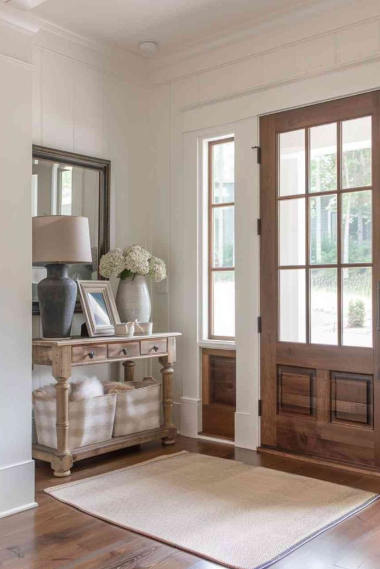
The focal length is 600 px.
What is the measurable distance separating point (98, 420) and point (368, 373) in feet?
5.43

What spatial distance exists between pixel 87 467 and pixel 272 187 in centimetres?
213

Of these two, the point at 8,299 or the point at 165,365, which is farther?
the point at 165,365

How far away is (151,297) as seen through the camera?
4.64 m

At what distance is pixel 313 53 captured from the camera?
3.72m

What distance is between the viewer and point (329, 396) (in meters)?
3.68

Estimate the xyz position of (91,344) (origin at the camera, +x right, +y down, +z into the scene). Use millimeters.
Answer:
(-591, 365, 3587)

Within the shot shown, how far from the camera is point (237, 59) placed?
4.09m

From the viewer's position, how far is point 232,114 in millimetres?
4137

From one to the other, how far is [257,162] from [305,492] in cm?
211

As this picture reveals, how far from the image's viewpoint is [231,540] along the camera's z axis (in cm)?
254

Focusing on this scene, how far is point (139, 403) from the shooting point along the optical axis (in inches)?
155

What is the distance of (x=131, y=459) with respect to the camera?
3.79 m

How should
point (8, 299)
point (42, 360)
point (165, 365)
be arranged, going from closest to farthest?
1. point (8, 299)
2. point (42, 360)
3. point (165, 365)

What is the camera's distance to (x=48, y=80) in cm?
396

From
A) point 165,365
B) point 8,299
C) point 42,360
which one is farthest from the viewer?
point 165,365

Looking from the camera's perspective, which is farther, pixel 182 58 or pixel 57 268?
pixel 182 58

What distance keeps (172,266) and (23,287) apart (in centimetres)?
171

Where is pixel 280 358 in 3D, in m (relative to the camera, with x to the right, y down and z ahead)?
(0.59, 0.49, 3.90)

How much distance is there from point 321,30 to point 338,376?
2.14 metres

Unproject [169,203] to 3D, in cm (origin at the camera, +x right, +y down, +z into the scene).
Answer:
(-16, -62, 453)

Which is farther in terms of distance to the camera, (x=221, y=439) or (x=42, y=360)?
(x=221, y=439)

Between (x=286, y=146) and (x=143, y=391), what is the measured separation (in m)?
1.88
